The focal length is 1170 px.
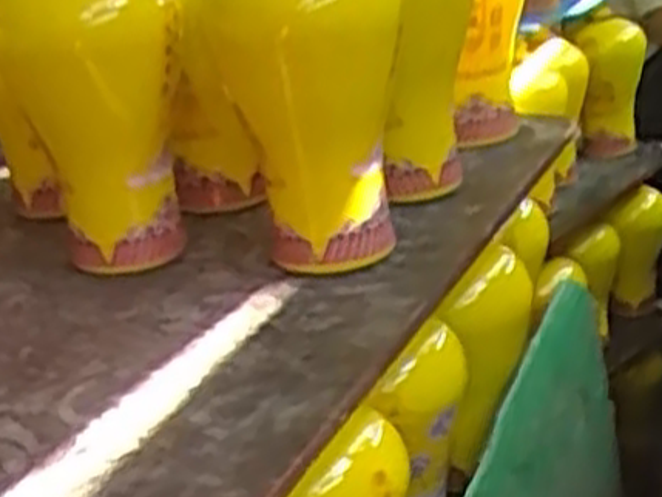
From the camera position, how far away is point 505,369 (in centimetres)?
76.1

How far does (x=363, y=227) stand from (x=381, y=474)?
0.411ft

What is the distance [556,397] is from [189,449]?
40.4 centimetres

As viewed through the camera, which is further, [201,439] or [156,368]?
[156,368]

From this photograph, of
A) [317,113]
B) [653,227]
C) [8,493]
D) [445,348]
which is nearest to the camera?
[8,493]

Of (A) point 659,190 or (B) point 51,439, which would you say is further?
(A) point 659,190

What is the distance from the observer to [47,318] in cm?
59.4

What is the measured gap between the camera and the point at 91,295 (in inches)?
24.52

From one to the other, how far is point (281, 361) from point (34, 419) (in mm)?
111

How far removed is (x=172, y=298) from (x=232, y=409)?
0.407 feet

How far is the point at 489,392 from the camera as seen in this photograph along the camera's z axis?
76.9cm

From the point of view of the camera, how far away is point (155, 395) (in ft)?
1.67

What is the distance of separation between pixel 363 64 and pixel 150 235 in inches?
6.41

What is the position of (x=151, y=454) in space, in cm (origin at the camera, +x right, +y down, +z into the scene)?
(-7.1, 8.2, 46.1)

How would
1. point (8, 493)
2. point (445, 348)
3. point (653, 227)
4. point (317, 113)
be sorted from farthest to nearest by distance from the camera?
1. point (653, 227)
2. point (445, 348)
3. point (317, 113)
4. point (8, 493)

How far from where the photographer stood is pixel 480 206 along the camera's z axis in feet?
2.22

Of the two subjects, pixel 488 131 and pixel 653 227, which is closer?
pixel 488 131

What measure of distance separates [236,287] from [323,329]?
3.39 inches

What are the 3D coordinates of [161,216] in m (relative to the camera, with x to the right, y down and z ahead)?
(-0.093, -0.017, 0.638)

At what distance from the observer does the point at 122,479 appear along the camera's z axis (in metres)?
0.45

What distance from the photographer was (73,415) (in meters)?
0.49

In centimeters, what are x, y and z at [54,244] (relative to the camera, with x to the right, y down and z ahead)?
(-16.6, -0.2, 69.7)

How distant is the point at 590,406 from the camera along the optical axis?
88.0cm
